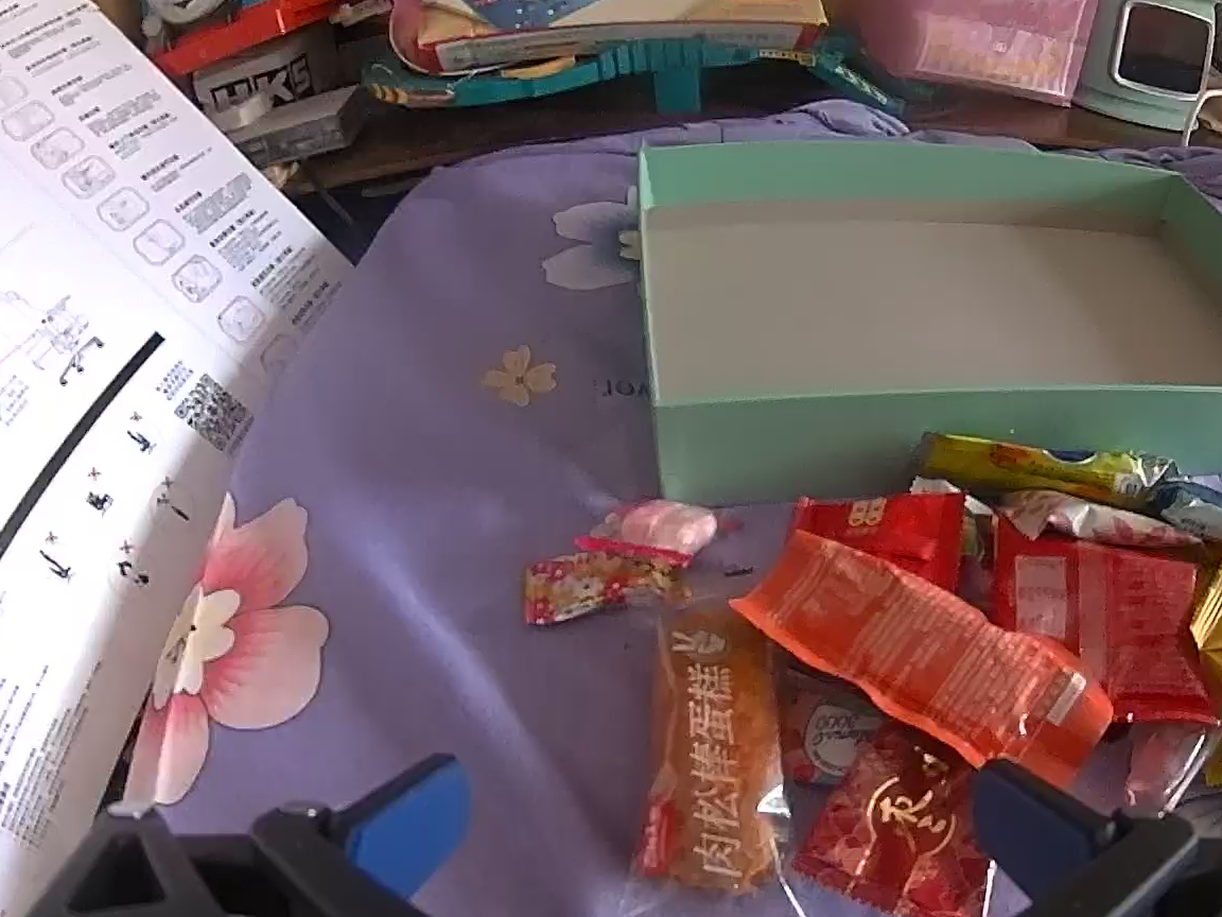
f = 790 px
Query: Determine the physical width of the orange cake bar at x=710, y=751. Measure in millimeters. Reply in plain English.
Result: To fit around the orange cake bar at x=710, y=751, the fingers should spread 39 mm.
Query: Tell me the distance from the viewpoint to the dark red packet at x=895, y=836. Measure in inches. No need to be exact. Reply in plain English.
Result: Looking through the camera, the dark red packet at x=895, y=836 is about 9 in away.
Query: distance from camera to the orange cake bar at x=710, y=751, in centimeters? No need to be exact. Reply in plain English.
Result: From the lens, the orange cake bar at x=710, y=751 is about 24 cm away.
